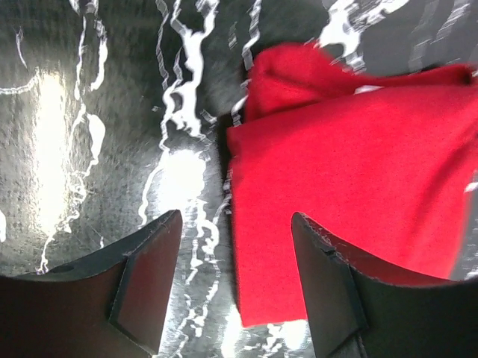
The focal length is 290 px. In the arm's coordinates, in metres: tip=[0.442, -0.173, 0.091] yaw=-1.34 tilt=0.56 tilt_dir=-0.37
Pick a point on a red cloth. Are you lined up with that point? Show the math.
Red cloth: pixel (377, 164)
Going straight down, the gripper lands at: (204, 170)
Gap right in the picture ≈ 0.121 m
Gap up in the picture ≈ 0.004 m
Picture right, in the arm's axes = (cos(yaw), sin(yaw)) = (cos(-1.34), sin(-1.34)) = (0.229, -0.973)
Picture up, in the arm's axes = (-sin(yaw), cos(yaw)) = (0.973, 0.229)
Move = gap right * picture right + gap up * picture up = 0.121 * (0.229, -0.973) + 0.004 * (0.973, 0.229) = (0.032, -0.117) m
Goal = tip + move = (0.442, -0.173) + (0.032, -0.117) = (0.474, -0.290) m
Distance to move = sqrt(0.032^2 + (-0.117)^2) = 0.121 m
Lined up (within 0.02 m)? 0.121 >= 0.02, so no
